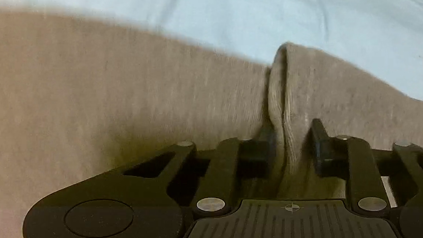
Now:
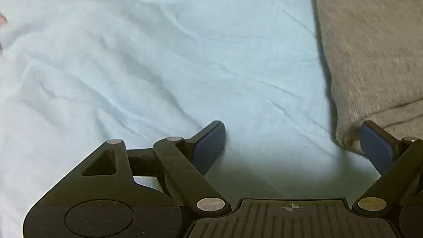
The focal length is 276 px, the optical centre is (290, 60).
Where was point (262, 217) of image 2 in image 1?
on the gripper
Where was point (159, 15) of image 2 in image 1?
out of view
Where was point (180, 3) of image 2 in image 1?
out of view
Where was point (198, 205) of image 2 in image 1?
on the gripper
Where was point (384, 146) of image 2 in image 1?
on the gripper
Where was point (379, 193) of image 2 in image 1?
on the gripper
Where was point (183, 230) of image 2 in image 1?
on the gripper
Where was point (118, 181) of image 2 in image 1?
on the gripper
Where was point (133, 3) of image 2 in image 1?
out of view
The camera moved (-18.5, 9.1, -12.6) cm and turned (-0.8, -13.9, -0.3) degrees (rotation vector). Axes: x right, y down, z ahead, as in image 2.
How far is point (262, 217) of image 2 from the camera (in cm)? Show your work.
Same point in image 1: it moves with the camera, so can't triangulate
Estimated depth ≈ 5.8 cm
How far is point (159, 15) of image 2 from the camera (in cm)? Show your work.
Same point in image 1: out of view, so can't triangulate
Estimated depth ≈ 23.6 cm
